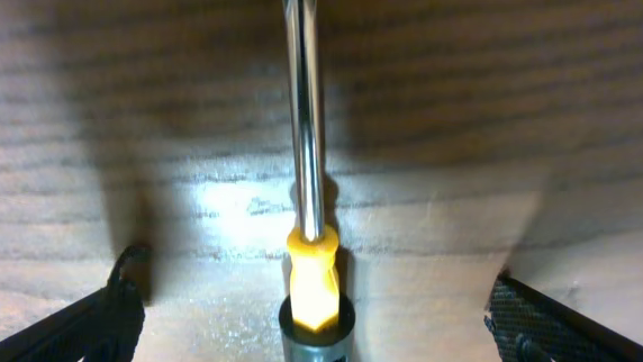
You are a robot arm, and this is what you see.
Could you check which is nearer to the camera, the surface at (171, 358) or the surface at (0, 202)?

the surface at (0, 202)

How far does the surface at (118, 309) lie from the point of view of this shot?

0.086 metres

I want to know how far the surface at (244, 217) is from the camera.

0.082 metres

